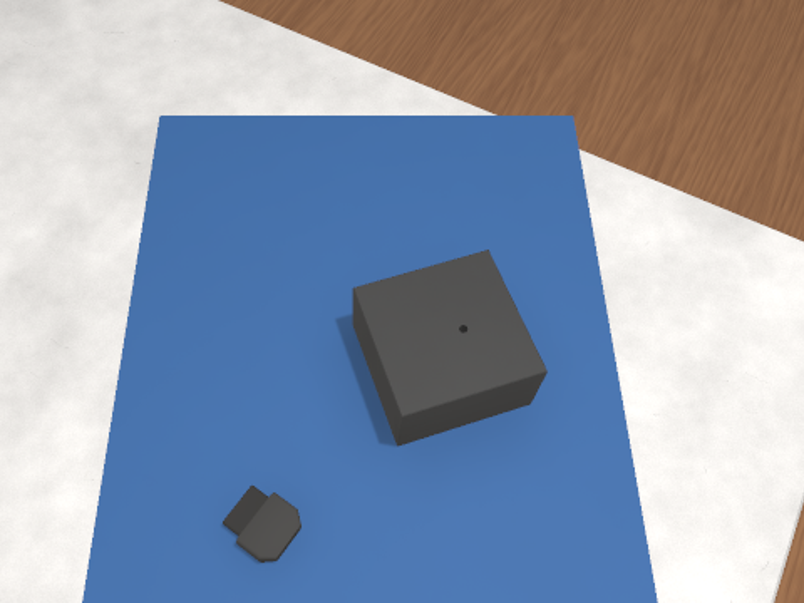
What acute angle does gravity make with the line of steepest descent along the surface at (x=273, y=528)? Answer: Roughly 88 degrees
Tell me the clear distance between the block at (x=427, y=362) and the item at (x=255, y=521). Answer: Roughly 0.06m
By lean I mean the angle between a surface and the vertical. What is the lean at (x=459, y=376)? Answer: Roughly 90 degrees
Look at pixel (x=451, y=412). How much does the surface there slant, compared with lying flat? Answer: Roughly 90 degrees
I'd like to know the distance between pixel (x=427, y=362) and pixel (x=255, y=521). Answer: Roughly 0.11m
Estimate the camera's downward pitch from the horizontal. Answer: Roughly 61 degrees
